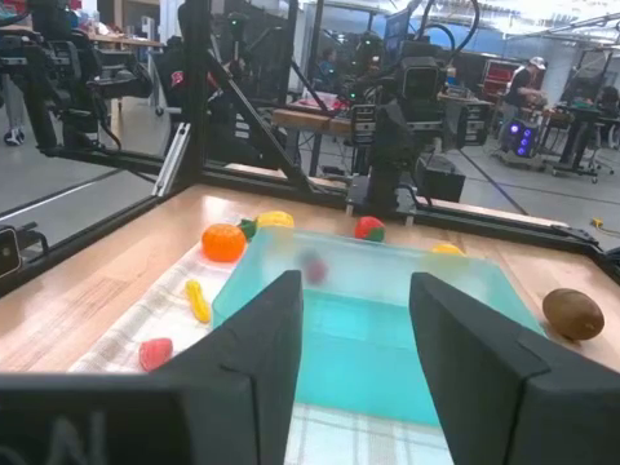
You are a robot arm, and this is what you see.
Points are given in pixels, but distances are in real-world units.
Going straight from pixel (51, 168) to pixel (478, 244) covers 375.1 cm.
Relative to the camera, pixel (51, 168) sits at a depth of 348.6 cm.
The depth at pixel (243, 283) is 37.5 cm.
